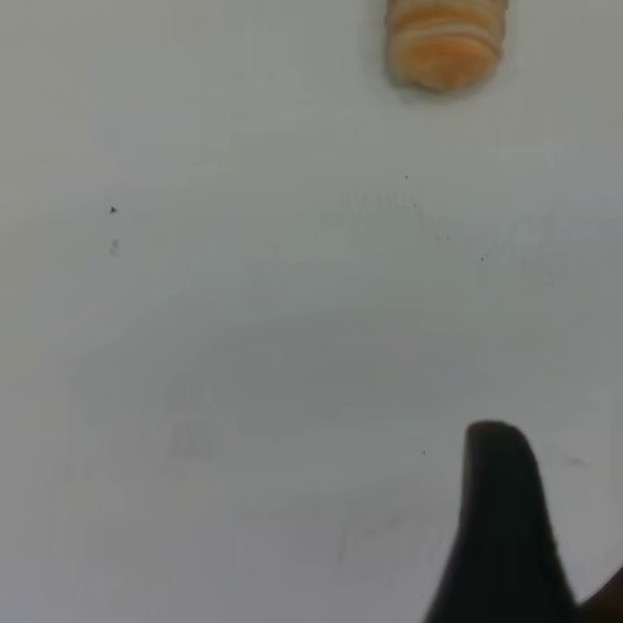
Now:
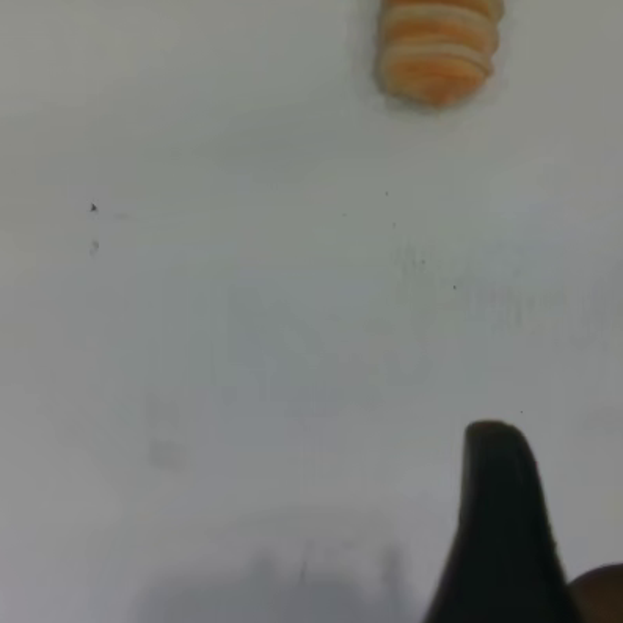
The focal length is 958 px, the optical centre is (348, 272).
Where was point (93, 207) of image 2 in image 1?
[110, 209]
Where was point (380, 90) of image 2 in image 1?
[393, 86]
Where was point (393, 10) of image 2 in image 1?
[398, 3]
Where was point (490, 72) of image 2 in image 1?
[501, 57]
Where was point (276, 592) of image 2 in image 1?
[314, 576]
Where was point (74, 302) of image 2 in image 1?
[96, 298]
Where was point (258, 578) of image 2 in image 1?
[293, 562]
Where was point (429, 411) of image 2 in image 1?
[465, 382]
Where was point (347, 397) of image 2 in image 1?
[378, 373]
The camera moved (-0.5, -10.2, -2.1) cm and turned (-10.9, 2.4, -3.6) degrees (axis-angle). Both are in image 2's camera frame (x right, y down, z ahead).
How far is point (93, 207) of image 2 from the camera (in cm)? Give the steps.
Same point in image 1: (110, 209)
Lens distortion: small
With the camera's turn undone = (110, 209) rotated by (10.9, -2.4, 3.6) degrees = (69, 3)
Disparity in y = 3 - 207 = -204 px
Pixels from centre = 3 - 272 = -269 px
Depth = (focal length * move down - pixels from centre * move ahead) / disparity = (958 * (-10.2) - (-269) * (-2.1)) / (-204) = (-9771.6 - 564.9) / (-204) = -10336.5 / (-204) = 50.7 cm
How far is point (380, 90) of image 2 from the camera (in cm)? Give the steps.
Same point in image 1: (393, 86)
Lens distortion: small
With the camera's turn undone = (393, 86) rotated by (10.9, -2.4, 3.6) degrees = (372, -110)
Disparity in y = -110 - 90 = -200 px
Pixels from centre = -110 - 272 = -382 px
Depth = (focal length * move down - pixels from centre * move ahead) / disparity = (958 * (-10.2) - (-382) * (-2.1)) / (-200) = (-9771.6 - 802.2) / (-200) = -10573.8 / (-200) = 52.9 cm
